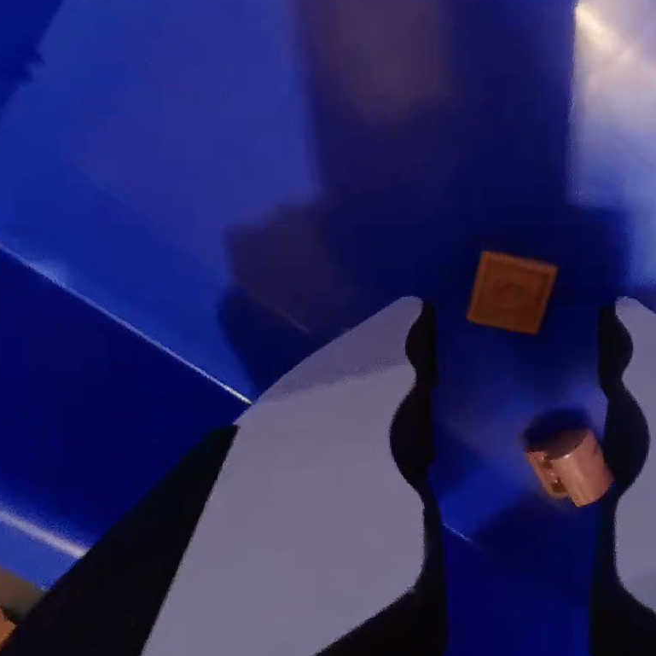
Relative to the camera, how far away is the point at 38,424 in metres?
0.14

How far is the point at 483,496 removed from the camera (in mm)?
167

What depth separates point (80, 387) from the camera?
14.7 cm

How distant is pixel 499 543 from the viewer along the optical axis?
0.17m

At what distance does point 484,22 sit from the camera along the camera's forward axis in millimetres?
116

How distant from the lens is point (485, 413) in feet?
0.51

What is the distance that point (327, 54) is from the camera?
12.6cm
